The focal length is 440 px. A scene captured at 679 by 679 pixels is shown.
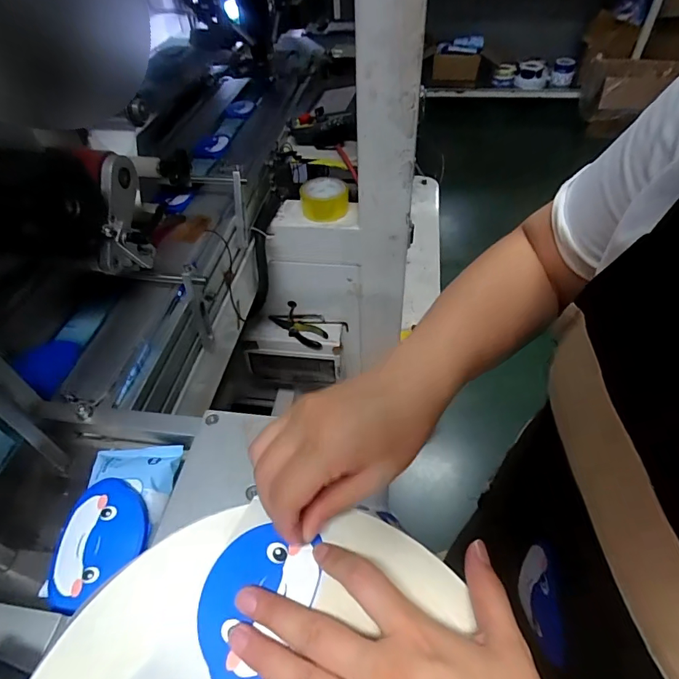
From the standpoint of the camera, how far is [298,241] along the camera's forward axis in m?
0.893

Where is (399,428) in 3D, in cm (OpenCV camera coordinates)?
(3.5, 5.0, 25.6)

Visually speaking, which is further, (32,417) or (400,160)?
(400,160)

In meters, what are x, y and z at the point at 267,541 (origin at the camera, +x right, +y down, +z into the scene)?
(-0.045, 0.125, 0.283)

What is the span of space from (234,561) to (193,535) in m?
0.032

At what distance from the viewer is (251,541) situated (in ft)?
0.932

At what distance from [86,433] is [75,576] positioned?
150mm

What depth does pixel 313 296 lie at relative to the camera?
1.018 m

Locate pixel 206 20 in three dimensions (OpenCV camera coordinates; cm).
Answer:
(-33.8, -81.7, 106.7)

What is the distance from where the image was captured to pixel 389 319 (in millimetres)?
1003

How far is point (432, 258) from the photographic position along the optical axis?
1.871 metres

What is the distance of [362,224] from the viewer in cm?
82.2

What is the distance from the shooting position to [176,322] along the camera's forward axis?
1.946 ft

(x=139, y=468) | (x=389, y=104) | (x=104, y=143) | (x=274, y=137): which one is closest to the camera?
(x=139, y=468)

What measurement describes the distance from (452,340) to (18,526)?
443 millimetres

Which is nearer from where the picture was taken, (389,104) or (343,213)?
(389,104)

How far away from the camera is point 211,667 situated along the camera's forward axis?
0.806ft

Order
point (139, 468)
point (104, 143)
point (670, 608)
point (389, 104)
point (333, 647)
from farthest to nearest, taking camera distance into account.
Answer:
point (389, 104), point (104, 143), point (139, 468), point (333, 647), point (670, 608)

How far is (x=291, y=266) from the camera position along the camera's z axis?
3.187 feet

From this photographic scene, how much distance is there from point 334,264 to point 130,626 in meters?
0.759

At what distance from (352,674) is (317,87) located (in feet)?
4.212

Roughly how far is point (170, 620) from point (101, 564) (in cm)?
13.4

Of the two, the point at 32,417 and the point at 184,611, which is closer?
the point at 184,611
